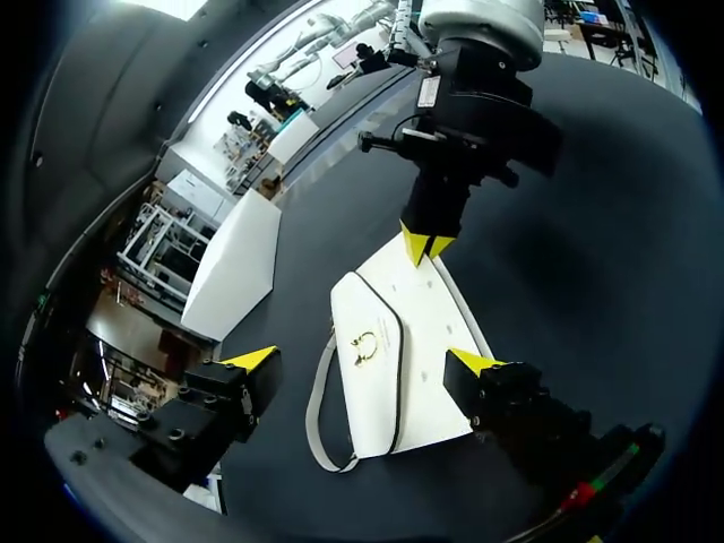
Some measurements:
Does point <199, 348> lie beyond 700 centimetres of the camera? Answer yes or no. No
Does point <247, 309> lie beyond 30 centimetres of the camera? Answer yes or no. Yes
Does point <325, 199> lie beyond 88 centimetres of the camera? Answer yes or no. No
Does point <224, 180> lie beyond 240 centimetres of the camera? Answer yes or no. Yes
